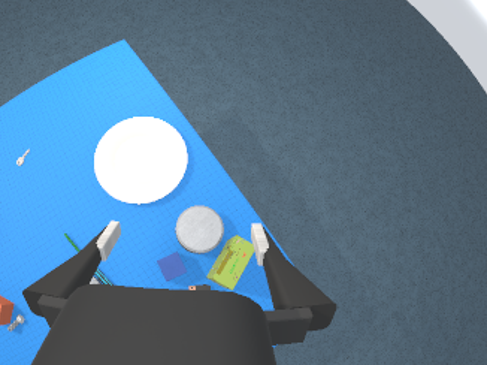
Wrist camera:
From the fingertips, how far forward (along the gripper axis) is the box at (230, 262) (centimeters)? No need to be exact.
19 centimeters.
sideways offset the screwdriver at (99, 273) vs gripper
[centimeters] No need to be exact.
18 centimeters to the left.
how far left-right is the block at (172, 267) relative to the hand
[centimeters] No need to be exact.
5 centimeters to the left.
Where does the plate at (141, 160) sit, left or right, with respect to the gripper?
Left.
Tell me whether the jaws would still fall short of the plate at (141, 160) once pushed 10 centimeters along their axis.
Yes.
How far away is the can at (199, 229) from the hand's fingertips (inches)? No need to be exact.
12 inches.
